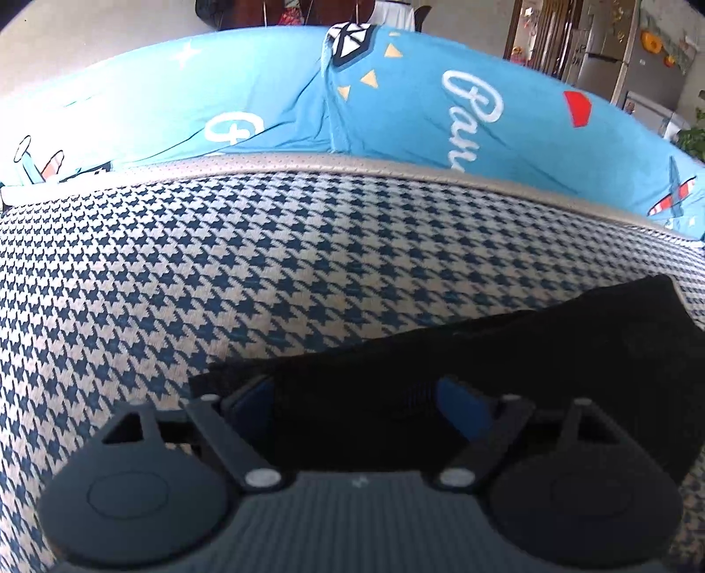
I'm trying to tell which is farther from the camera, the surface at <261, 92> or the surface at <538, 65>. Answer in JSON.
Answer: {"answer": "surface at <538, 65>"}
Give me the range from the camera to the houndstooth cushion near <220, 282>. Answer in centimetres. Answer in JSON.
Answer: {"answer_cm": 22.9}
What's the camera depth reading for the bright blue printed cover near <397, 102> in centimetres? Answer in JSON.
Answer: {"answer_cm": 32.7}
